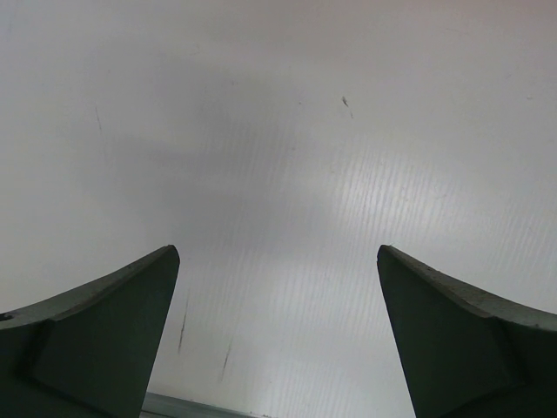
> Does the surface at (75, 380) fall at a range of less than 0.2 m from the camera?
Yes.
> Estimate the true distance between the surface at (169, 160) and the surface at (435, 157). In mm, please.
About 201 mm.
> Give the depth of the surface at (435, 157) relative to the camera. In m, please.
About 0.255 m.
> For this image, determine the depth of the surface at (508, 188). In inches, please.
About 10.1 in.
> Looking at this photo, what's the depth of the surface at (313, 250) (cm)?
About 26.8 cm.
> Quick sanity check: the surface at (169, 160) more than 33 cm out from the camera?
No.
